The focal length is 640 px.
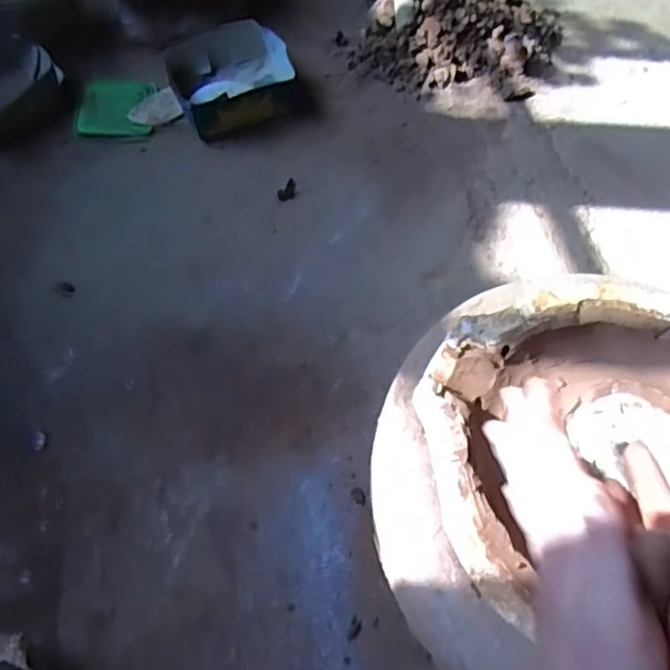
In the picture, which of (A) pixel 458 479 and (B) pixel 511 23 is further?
(B) pixel 511 23

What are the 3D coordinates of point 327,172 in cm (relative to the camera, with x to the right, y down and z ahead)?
(-1.2, -26.5, 104.5)

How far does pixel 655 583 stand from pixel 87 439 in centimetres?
71.9

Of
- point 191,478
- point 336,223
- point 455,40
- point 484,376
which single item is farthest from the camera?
point 455,40

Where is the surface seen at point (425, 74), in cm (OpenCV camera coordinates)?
(16.3, -46.9, 115.4)

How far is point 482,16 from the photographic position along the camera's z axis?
1.143m

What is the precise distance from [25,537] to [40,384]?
0.661 ft

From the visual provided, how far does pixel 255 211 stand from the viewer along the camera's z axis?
1015 millimetres

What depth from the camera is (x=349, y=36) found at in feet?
3.928

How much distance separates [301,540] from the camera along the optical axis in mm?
779

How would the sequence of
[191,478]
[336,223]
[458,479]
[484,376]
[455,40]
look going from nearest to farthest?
[458,479]
[484,376]
[191,478]
[336,223]
[455,40]

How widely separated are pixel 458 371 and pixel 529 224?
58.1 centimetres

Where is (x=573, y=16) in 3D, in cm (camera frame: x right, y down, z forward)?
(46.1, -61.4, 124.0)

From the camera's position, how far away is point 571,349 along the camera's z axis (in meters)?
0.531

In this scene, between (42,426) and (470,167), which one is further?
(470,167)

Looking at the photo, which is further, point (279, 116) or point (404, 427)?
point (279, 116)

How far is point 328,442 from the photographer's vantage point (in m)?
0.845

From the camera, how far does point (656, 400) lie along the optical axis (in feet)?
1.599

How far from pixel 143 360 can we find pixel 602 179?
781 millimetres

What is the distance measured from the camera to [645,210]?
102.9 centimetres

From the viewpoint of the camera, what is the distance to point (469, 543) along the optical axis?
0.440 metres

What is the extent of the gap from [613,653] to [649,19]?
1.326 meters

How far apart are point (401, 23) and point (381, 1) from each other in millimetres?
69
